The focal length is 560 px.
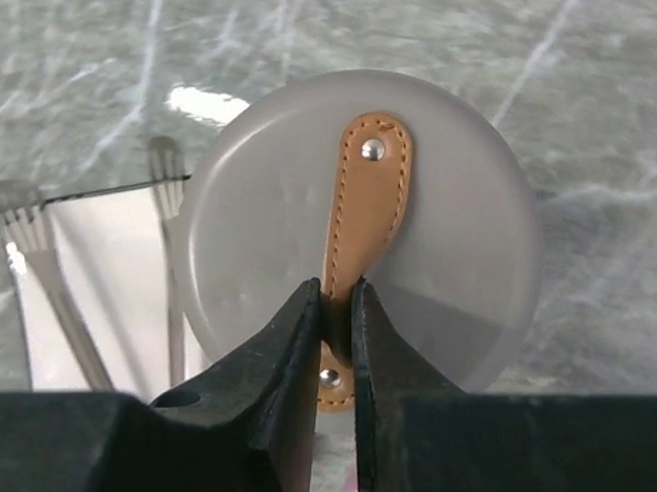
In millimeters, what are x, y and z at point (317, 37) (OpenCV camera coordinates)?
(-7, -143, 380)

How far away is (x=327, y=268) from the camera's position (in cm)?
14.8

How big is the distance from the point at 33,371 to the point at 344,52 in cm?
33.6

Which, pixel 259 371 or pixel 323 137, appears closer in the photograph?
pixel 259 371

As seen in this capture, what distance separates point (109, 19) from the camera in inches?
16.70

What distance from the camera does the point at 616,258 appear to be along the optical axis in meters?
0.338

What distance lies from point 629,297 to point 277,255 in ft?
0.876

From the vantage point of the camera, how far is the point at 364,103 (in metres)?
0.152

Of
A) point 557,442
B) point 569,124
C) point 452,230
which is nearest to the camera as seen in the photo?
point 557,442

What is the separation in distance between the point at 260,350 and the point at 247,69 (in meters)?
0.334

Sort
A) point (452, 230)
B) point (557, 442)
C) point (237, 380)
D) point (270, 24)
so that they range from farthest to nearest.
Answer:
1. point (270, 24)
2. point (452, 230)
3. point (237, 380)
4. point (557, 442)

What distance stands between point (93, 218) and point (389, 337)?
1.222ft

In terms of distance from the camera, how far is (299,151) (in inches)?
6.24

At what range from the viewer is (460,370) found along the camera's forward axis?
0.158 metres

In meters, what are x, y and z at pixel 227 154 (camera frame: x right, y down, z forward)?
(-0.029, -0.027, 0.164)

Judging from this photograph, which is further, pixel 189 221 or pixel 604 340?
pixel 604 340

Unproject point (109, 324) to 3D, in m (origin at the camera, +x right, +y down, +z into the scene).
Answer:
(-0.164, 0.058, 0.430)

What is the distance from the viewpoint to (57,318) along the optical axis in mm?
405

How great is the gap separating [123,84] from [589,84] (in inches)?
12.93

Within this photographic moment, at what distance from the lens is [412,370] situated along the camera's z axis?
88 millimetres

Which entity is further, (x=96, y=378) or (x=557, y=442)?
(x=96, y=378)

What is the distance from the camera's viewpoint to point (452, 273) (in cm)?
15.3

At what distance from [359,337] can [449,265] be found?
57mm
